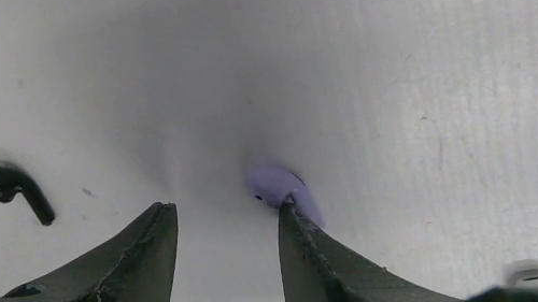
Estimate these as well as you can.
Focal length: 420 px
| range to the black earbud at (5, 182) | 17 cm |
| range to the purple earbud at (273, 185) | 15 cm |
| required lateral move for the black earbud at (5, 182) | left |
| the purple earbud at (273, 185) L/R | right |
